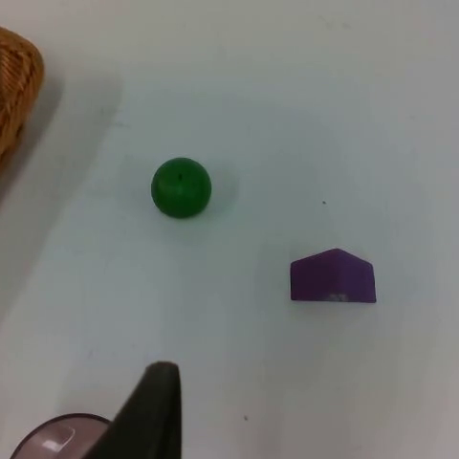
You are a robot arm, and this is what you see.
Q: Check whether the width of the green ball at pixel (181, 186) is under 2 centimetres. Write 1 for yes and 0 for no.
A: 0
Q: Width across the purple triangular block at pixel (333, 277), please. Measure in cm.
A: about 4 centimetres
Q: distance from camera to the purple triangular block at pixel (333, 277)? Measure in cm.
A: about 39 centimetres
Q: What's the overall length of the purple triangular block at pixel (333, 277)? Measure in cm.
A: about 6 centimetres
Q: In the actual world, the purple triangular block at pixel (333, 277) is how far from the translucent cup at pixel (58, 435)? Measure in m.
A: about 0.20 metres
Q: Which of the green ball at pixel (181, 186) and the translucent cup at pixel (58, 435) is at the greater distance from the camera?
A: the green ball
